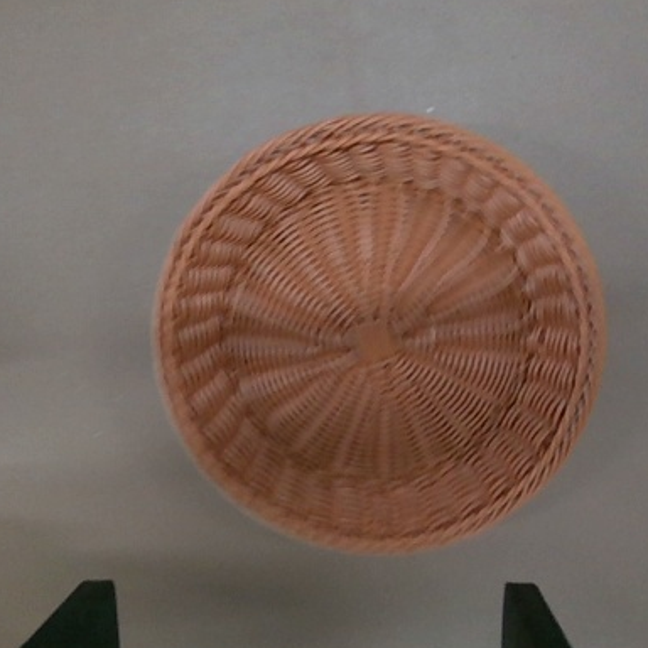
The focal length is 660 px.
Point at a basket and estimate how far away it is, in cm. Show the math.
Position in the image: (380, 301)
Edges: (224, 177), (536, 488)
Apparent span = sqrt((536 - 224)^2 + (488 - 177)^2) = 441 px
Real span: about 28.6 cm
Depth = focal length * real span / apparent span = 660 * 28.6 / 441 = 42.8 cm
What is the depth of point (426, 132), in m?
0.382
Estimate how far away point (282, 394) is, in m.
0.479
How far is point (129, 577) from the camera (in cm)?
54.4
